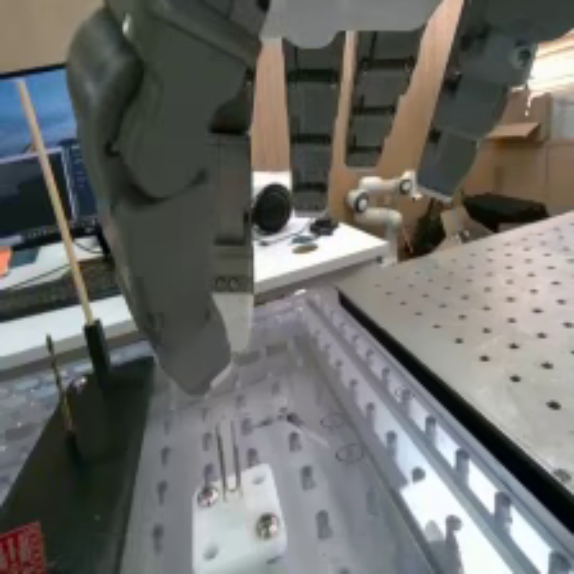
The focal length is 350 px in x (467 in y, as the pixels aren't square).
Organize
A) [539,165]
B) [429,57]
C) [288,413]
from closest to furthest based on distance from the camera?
[288,413], [539,165], [429,57]

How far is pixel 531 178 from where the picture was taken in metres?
2.480

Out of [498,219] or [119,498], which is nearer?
[119,498]

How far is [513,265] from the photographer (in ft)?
1.192

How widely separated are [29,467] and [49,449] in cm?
1.3

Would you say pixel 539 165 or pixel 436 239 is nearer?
pixel 539 165

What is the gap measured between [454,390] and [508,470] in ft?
0.150

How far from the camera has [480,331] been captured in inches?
10.69

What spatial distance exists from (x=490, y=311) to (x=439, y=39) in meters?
3.137

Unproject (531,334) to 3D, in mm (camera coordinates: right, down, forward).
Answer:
(178, 27, 257)

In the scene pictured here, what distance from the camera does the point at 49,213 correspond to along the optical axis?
0.898 m

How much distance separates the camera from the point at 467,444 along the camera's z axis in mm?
184

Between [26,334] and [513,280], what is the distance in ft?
2.508

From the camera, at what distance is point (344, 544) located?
5.94 inches

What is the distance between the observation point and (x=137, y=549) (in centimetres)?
16.3

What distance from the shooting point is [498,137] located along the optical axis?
2593 mm

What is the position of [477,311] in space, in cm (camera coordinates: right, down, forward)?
(16.0, 1.6, 29.8)
